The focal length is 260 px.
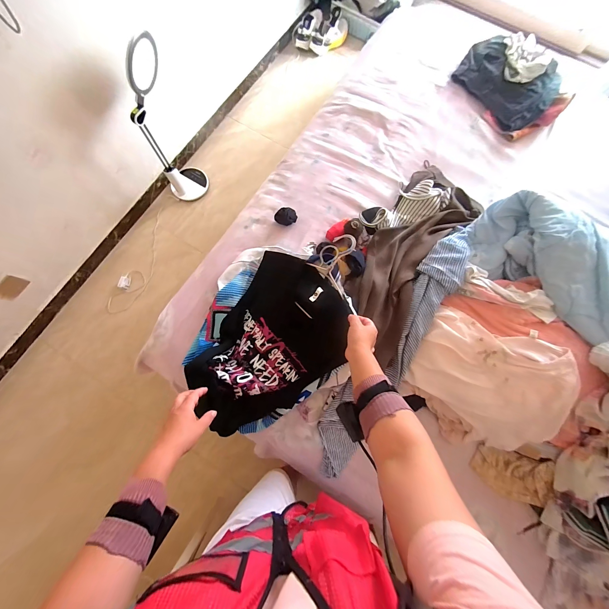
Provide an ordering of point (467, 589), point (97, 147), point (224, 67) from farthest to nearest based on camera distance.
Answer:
point (224, 67), point (97, 147), point (467, 589)

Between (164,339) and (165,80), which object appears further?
(165,80)

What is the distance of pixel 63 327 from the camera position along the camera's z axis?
1.24 m

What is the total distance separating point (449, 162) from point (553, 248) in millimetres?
473

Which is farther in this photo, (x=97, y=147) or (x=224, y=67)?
(x=224, y=67)

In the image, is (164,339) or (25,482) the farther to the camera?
(25,482)

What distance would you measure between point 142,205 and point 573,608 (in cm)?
206.5

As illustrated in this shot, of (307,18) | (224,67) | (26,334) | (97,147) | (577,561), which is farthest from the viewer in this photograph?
(307,18)

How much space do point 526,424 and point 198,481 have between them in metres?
1.15

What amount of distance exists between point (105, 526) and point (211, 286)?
0.65 meters

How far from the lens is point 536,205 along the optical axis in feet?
2.24

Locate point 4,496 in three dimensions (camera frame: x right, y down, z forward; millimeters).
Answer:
(-1271, 815, 1120)

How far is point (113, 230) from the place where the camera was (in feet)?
4.26

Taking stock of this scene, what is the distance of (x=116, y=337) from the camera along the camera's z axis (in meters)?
1.31

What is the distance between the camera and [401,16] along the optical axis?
3.921 ft

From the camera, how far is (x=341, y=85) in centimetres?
100.3

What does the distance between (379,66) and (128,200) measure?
1237 mm

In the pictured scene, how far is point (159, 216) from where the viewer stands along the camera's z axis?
4.506ft

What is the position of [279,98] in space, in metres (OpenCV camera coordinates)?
(-0.146, -1.194, 1.531)

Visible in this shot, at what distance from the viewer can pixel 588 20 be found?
4.633 ft

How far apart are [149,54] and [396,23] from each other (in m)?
1.04

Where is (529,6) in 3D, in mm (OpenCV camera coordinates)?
(1286, -1706, 1510)

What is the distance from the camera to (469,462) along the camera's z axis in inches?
28.95
